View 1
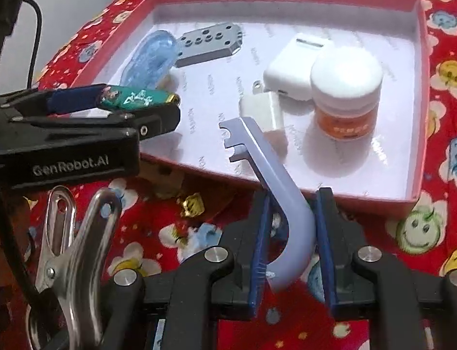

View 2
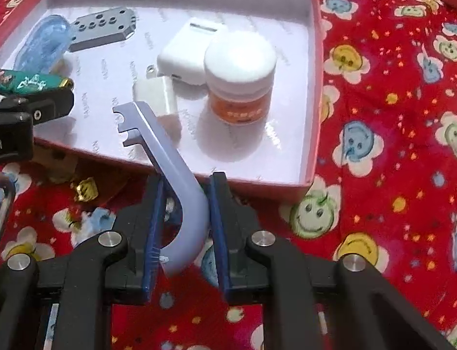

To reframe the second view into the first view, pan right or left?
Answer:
left
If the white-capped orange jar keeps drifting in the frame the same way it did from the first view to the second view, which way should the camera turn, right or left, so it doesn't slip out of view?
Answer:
left
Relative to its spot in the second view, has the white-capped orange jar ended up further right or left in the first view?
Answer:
right
